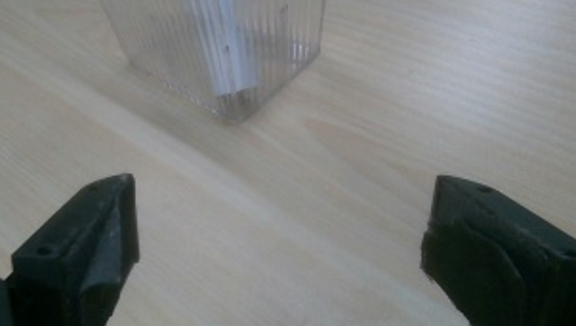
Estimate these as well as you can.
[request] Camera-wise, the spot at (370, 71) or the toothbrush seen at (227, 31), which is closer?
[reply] the toothbrush seen at (227, 31)
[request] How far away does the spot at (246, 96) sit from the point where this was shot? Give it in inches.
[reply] roughly 8.5in
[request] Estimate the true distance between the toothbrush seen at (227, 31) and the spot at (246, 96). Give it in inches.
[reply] roughly 1.8in
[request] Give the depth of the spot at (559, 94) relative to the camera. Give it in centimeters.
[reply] roughly 23.8cm
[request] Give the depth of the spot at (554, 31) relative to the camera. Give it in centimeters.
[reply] roughly 27.0cm
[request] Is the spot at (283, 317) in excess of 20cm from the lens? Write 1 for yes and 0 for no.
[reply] 0
